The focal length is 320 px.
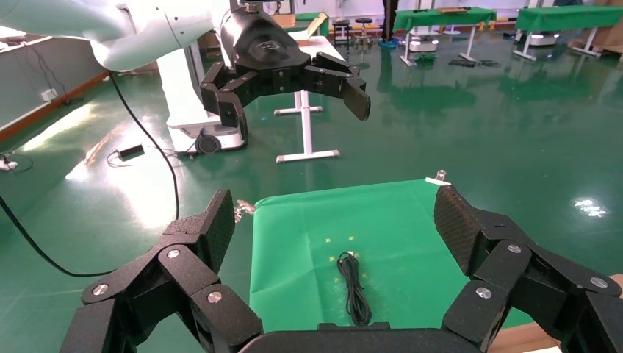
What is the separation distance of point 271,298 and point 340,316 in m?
0.149

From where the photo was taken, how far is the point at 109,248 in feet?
5.073

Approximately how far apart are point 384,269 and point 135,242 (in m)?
1.347

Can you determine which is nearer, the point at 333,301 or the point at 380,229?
the point at 333,301

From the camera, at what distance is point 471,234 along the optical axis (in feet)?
0.379

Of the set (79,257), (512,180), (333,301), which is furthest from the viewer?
(512,180)

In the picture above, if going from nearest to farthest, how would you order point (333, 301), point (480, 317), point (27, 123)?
point (480, 317) < point (333, 301) < point (27, 123)

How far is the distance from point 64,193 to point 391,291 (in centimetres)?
212.6

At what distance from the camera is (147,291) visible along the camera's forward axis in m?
0.092

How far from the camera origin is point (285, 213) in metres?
0.901

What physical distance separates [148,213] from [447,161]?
181.9cm

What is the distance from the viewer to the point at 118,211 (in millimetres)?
1790

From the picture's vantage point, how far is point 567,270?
0.092 m

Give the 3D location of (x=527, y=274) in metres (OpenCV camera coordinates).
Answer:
(0.064, 0.028, 0.095)

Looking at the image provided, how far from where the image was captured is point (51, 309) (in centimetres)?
125.9

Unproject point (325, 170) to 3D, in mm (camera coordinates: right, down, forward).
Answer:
(72, -62, 2032)

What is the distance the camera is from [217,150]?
92.50 inches

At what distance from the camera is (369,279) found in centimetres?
70.2

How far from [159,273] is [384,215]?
2.701ft

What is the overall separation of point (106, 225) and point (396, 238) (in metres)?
1.582

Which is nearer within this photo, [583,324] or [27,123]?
[583,324]

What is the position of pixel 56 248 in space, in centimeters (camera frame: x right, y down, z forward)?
(-126.5, 33.4, 155.8)

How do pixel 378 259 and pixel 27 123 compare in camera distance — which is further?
pixel 27 123
